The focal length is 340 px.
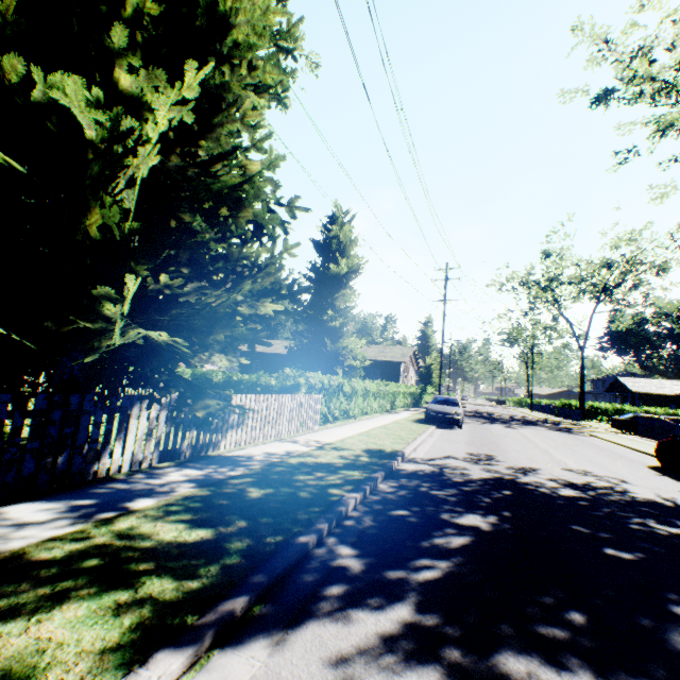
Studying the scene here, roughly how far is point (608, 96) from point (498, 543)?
69.5ft

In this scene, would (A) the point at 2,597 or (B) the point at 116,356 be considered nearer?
(A) the point at 2,597

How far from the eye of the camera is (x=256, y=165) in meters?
6.09

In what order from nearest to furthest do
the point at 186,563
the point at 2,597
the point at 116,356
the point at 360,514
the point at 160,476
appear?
the point at 2,597
the point at 186,563
the point at 116,356
the point at 360,514
the point at 160,476

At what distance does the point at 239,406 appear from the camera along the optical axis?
5.02 meters

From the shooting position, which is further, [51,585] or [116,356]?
[116,356]

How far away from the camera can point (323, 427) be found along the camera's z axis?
12.6m

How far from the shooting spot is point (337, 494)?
5234 millimetres

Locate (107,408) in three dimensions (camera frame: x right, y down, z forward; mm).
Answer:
(-3545, 1046, 5191)

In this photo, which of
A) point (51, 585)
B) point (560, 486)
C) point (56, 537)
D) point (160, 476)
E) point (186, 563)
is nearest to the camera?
point (51, 585)

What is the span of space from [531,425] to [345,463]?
23.0 m

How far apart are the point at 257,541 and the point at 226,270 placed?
4.12 m

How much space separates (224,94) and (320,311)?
94.4ft

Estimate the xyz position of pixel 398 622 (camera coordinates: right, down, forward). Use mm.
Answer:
(464, 2222, 2678)

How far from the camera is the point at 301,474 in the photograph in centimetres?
615

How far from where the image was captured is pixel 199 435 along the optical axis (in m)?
6.94

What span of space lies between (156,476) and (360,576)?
3.67 metres

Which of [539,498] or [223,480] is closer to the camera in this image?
[223,480]

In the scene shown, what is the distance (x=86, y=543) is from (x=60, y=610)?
0.99 meters

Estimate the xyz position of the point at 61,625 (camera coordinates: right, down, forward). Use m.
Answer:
(-1.79, 1.83, 2.18)

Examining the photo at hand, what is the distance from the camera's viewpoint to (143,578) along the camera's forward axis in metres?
2.74

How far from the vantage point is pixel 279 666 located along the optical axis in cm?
217

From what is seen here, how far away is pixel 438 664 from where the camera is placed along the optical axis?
7.52 ft
